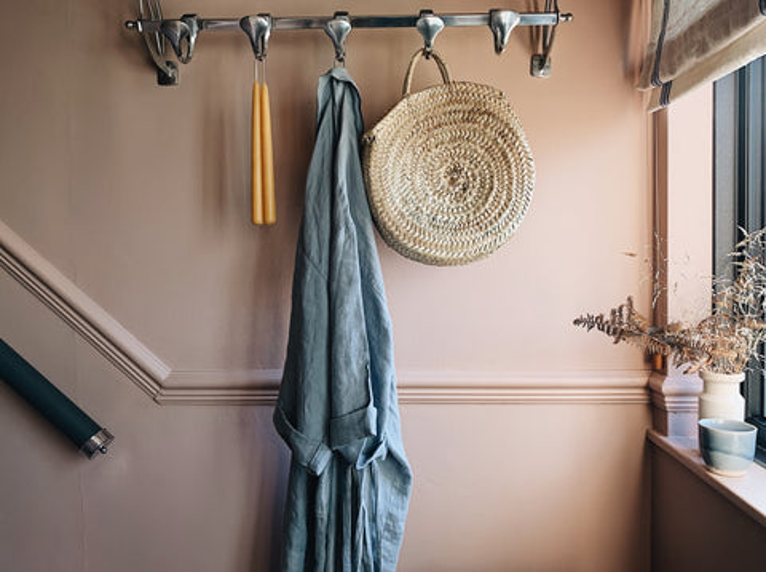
Q: distance camera the yellow taper candle near (256,158)
Answer in m. No need to be exact.
A: 1.5 m.
Q: What's the distance from my viewpoint to the blue ceramic cup near (726,446) (m)? No need to be exact.
A: 1.3 m.
Q: How far back from the lens is the cream ceramic vase near (722,397) (m)? No need to be exact.
A: 1.4 m.
Q: depth from camera for the pair of hanging candles
Answer in m. No need to be exact.
A: 1.5 m.
Q: how far is it the cream ceramic vase near (722,397) to the silver hook near (339,34)
Answer in m. No need to be exact.
A: 1.0 m.
Q: I'm checking: the silver hook near (339,34) further than 0.7 m from the camera?
A: Yes.
